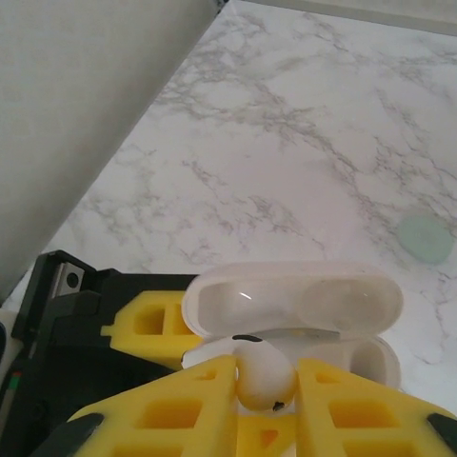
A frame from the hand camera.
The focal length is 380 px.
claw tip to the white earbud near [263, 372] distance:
10 mm
